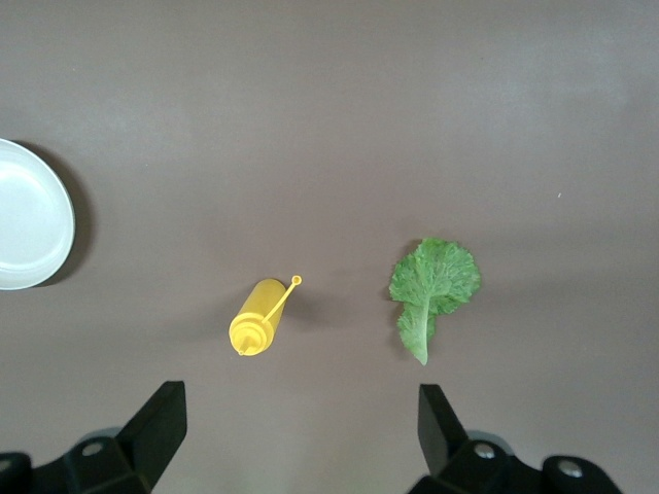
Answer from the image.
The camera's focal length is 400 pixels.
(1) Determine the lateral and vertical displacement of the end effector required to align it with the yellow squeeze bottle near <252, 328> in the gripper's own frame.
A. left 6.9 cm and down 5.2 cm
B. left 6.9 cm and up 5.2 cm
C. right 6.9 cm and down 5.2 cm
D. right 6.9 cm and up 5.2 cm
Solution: A
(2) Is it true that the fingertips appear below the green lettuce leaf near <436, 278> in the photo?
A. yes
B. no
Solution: A
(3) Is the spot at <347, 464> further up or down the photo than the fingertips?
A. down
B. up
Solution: A
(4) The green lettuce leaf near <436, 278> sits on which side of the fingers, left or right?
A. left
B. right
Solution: B
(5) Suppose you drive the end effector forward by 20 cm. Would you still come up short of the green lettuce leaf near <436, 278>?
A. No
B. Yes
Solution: B
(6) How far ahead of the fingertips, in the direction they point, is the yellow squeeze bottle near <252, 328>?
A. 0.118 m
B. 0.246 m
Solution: B
